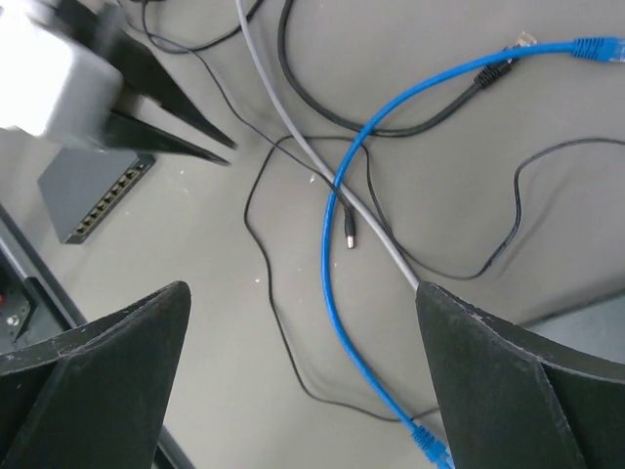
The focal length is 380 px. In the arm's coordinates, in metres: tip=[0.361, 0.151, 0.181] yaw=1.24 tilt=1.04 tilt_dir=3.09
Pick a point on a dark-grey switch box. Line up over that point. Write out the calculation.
Dark-grey switch box: pixel (83, 183)
Where the gripper would land: (396, 284)
Gap right in the image ≈ -0.357 m
Gap up in the image ≈ 0.114 m
Image right, in the arm's axes = (cos(yaw), sin(yaw)) = (cos(1.24), sin(1.24)) = (0.325, 0.946)
Image up, in the arm's axes = (-sin(yaw), cos(yaw)) = (-0.946, 0.325)
Move = gap right × image right + gap up × image up = -0.357 × (0.325, 0.946) + 0.114 × (-0.946, 0.325) = (-0.224, -0.301) m
New position = tip + move = (0.361, 0.151) + (-0.224, -0.301) = (0.137, -0.150) m
Distance to move = √((-0.224)² + (-0.301)²) = 0.375 m
Lined up to begin with (within 0.02 m)? 0.375 ≥ 0.02, so no
